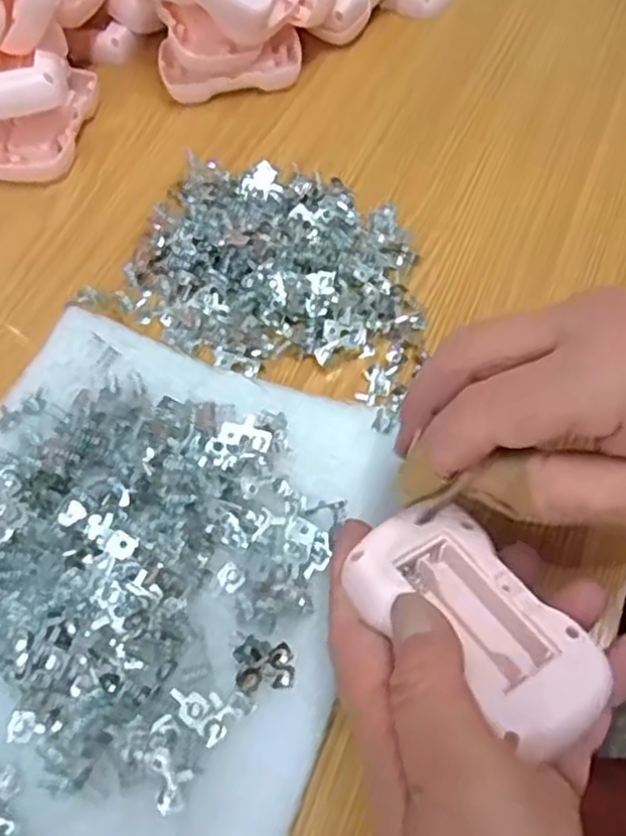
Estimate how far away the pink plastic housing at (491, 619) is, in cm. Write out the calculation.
Edges: (372, 528), (582, 736)
Physical size ≈ 9.6 cm
Size in pixels = √((582 − 372)² + (736 − 528)²) = 296 px
Focal length ≈ 730 px
Distance = focal length × physical size ÷ size in pixels = 730 × 9.6 ÷ 296 = 23.7 cm
